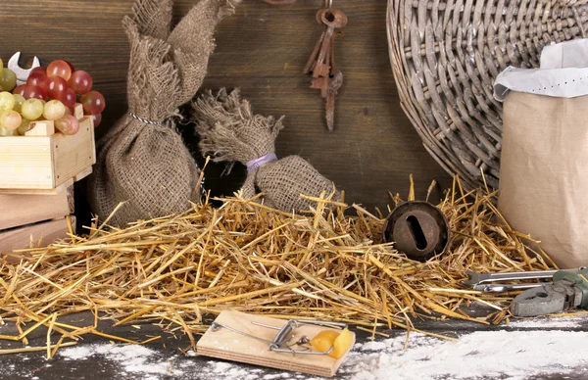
The mousetrap spring @ (285, 335) from the rusty key @ (325, 45), distance?
A: 0.34 m
B: 0.60 m
C: 1.08 m
Answer: A
Pick the farther one: the yellow cheese chunk @ (333, 342) or the small burlap sack @ (257, 152).
A: the small burlap sack
B: the yellow cheese chunk
Answer: A
Compare the depth of the rusty iron weight @ (417, 230) and the mousetrap spring @ (285, 335); which is closer to the camera?
A: the mousetrap spring
B: the rusty iron weight
Answer: A
Work out how far the rusty key @ (325, 45) is from the camera's viewpoint.
A: 1.02 m
B: 0.49 m
C: 2.15 m
D: 4.54 m
Answer: A
Depth to the hanging keys @ (326, 61), please.
A: 0.53 m
B: 0.28 m
C: 1.03 m
Answer: C
